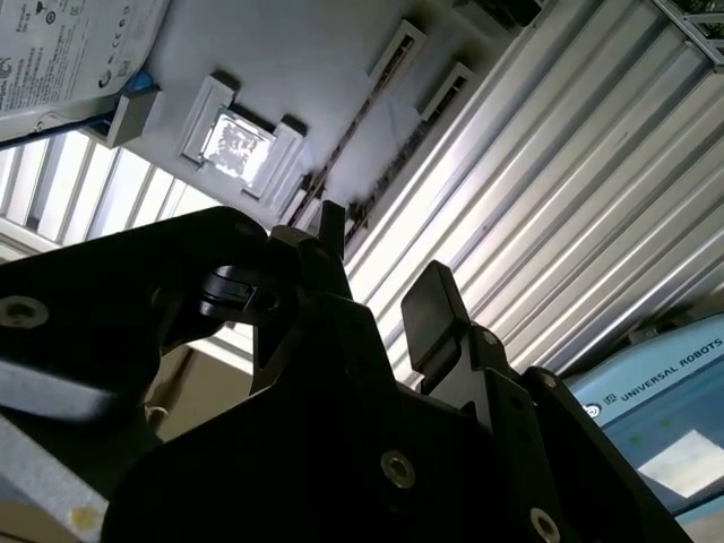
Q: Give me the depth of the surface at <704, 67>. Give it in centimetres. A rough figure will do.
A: Maybe 26 centimetres.
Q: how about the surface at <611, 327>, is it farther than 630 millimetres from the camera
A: no
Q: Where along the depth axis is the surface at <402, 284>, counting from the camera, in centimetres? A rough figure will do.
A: About 34 centimetres from the camera.
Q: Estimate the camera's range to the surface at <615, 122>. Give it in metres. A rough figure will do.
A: About 0.28 metres.
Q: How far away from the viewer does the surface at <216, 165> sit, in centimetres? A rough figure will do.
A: Around 29 centimetres.
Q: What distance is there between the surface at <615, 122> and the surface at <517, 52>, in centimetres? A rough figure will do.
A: About 8 centimetres apart.
